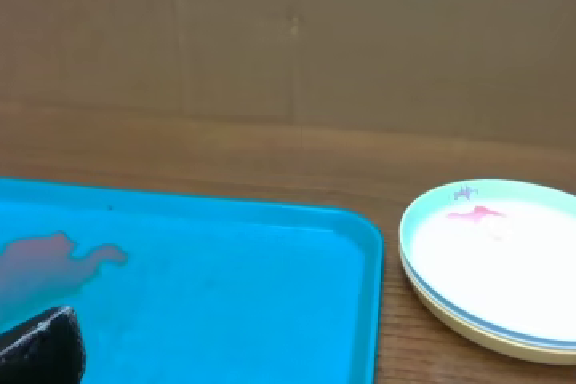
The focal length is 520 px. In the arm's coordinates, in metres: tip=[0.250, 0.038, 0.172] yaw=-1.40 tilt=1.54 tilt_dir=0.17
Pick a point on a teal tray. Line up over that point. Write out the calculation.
Teal tray: pixel (221, 288)
Going straight down, the gripper lands: below the image
Gap right in the image ≈ -0.076 m
Gap up in the image ≈ 0.217 m
Image right, in the arm's axes = (cos(yaw), sin(yaw)) = (cos(-1.40), sin(-1.40)) = (0.170, -0.985)
Image up, in the arm's axes = (-sin(yaw), cos(yaw)) = (0.985, 0.170)
Move = gap right * image right + gap up * image up = -0.076 * (0.170, -0.985) + 0.217 * (0.985, 0.170) = (0.201, 0.112) m
Target = tip + move = (0.250, 0.038) + (0.201, 0.112) = (0.451, 0.150) m
Distance to move = sqrt(0.201^2 + 0.112^2) = 0.230 m
Already lined up (within 0.02 m)? 0.230 >= 0.02, so no
